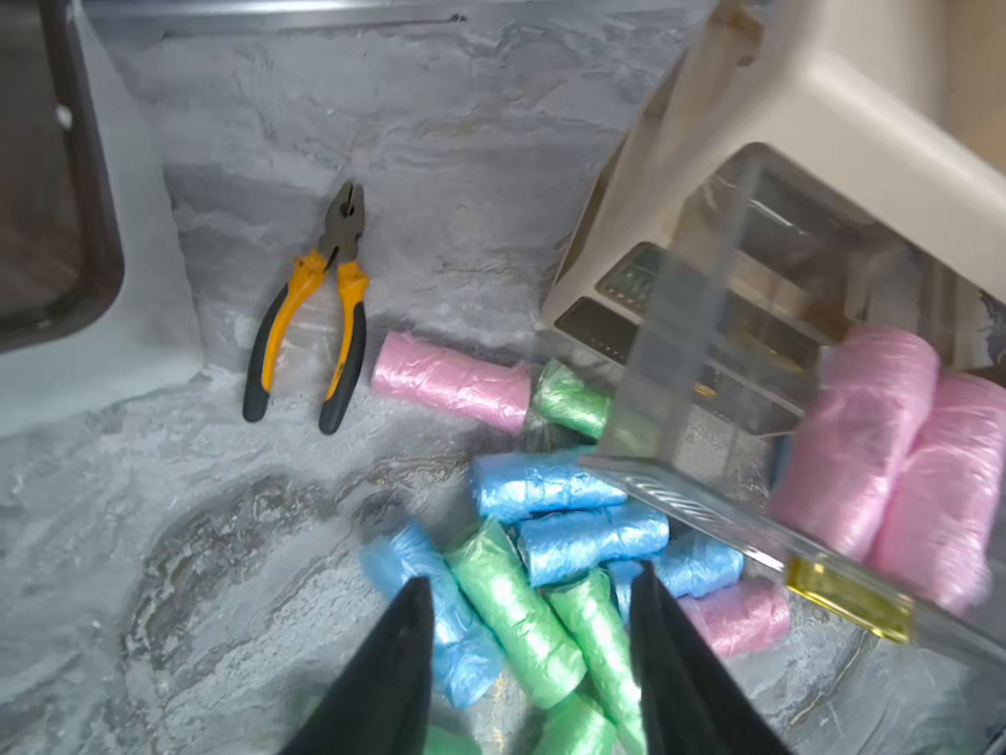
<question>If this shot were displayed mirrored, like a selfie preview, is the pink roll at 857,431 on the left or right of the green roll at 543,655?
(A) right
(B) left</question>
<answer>(B) left</answer>
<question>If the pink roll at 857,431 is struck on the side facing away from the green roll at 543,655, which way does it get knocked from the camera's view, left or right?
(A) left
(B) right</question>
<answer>(A) left</answer>
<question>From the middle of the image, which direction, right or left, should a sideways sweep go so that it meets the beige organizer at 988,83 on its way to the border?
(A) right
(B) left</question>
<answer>(A) right</answer>
